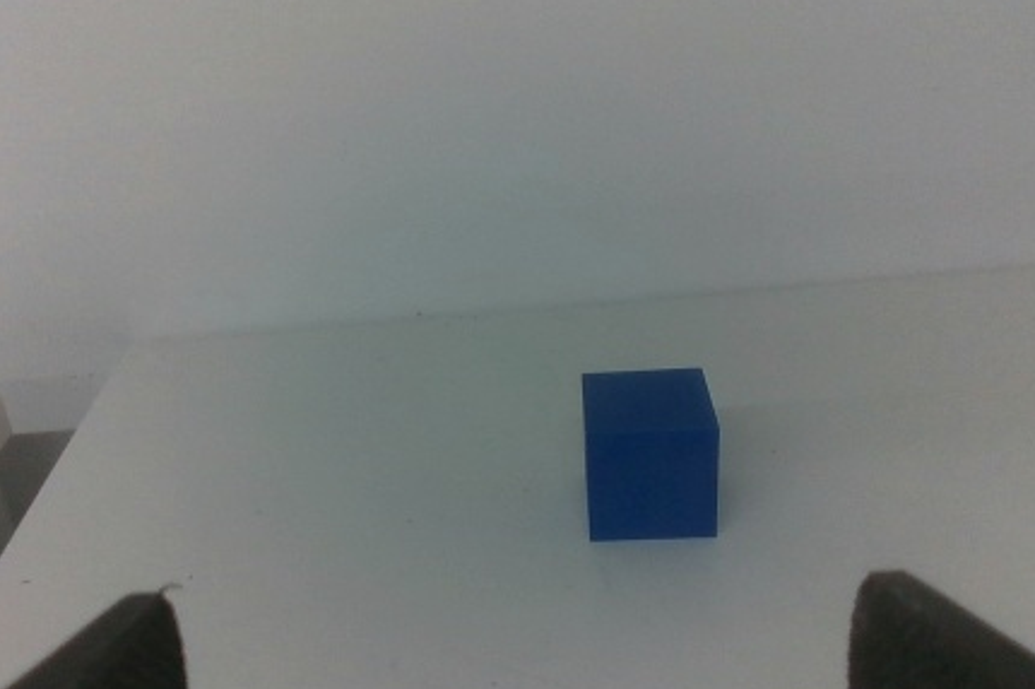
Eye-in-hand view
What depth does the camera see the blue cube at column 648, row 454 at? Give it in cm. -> 40.5 cm
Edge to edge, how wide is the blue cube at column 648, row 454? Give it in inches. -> 1.9 in
